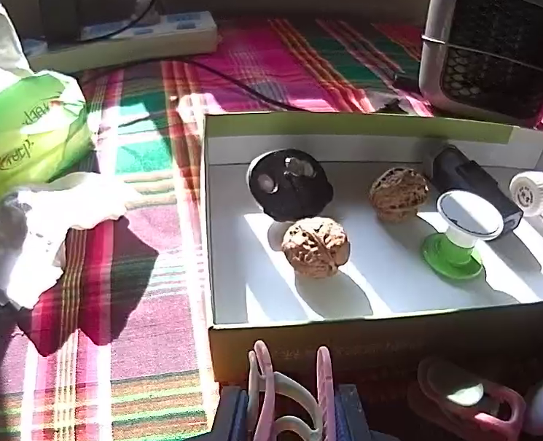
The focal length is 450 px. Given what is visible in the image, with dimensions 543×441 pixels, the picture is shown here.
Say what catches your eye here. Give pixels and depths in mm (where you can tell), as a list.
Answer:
- white box (259, 332)
- power strip (142, 33): 398 mm
- green-footed white cap (459, 234): 197 mm
- pink holder (469, 413): 137 mm
- small heater (495, 41): 297 mm

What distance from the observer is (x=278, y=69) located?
395 millimetres

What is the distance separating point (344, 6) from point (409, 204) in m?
0.47

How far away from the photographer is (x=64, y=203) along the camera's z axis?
0.21 m

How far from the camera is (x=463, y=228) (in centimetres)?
18.9

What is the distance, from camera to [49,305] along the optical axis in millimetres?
187

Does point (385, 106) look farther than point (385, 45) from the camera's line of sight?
No

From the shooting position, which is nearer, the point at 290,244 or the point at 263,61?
the point at 290,244

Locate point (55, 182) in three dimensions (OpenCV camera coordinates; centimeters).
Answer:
(-12.4, -2.5, 23.9)

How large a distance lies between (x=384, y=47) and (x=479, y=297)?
0.36 m

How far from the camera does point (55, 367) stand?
0.16m

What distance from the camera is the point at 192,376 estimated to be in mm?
165

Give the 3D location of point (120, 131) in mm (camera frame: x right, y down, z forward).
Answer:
(-105, -64, 299)

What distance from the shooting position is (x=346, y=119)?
0.26 metres

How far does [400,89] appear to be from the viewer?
382 mm

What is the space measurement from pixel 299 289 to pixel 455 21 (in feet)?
0.80

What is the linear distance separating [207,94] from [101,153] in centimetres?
10.3

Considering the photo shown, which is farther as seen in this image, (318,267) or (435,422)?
(318,267)
